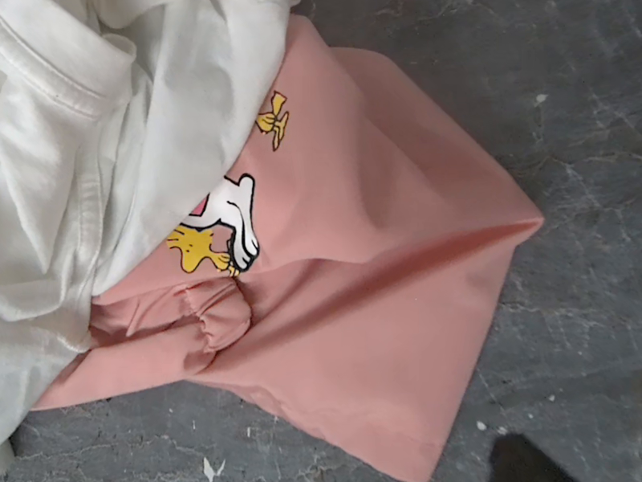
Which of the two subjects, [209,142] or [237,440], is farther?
[237,440]

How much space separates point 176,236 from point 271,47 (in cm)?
9.5

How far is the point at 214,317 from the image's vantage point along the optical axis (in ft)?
0.83

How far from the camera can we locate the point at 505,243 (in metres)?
0.23

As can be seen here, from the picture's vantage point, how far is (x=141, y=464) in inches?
10.96

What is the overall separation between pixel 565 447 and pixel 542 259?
2.54 inches

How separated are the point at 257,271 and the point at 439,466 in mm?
103

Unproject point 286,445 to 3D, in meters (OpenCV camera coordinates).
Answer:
(-0.018, 0.083, 0.260)

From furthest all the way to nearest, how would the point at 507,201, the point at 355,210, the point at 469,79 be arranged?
the point at 469,79, the point at 507,201, the point at 355,210

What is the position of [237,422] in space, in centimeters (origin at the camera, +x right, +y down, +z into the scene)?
(-4.2, 7.8, 26.8)

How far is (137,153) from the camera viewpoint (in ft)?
0.74

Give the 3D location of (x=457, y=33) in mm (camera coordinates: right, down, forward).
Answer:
(64, -95, 264)

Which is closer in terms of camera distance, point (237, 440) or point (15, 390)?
point (15, 390)

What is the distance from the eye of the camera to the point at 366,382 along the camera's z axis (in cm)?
23.6

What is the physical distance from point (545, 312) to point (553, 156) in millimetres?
61

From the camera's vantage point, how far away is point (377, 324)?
233mm

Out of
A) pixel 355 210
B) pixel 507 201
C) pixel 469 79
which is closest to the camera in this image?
pixel 355 210

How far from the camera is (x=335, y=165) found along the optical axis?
20.5 centimetres

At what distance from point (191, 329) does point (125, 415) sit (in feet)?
0.23

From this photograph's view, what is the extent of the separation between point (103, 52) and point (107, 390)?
15.3 cm

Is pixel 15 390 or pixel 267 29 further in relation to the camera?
pixel 15 390

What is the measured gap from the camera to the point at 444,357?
0.23 meters

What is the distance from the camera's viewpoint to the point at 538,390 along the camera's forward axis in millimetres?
237
